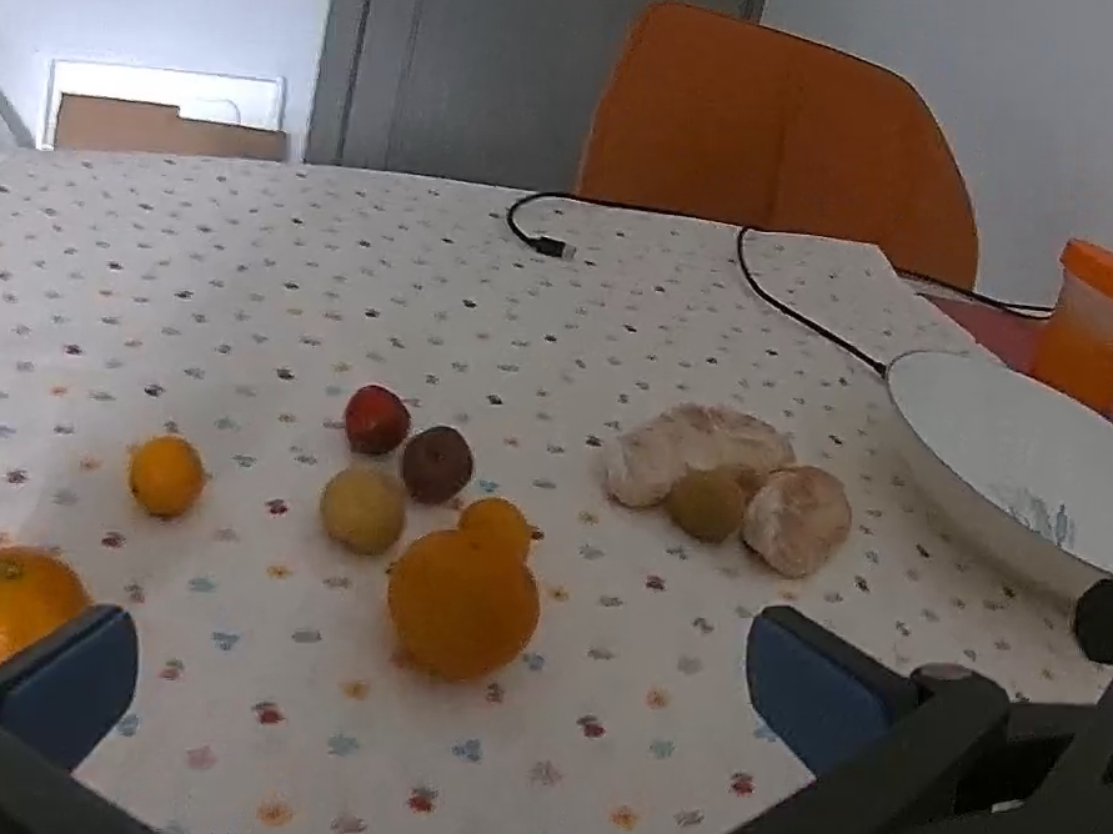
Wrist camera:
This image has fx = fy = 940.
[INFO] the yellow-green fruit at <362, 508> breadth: 0.027 meters
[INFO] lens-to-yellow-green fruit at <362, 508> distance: 0.285 meters
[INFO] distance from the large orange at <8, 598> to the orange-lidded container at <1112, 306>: 0.668 meters
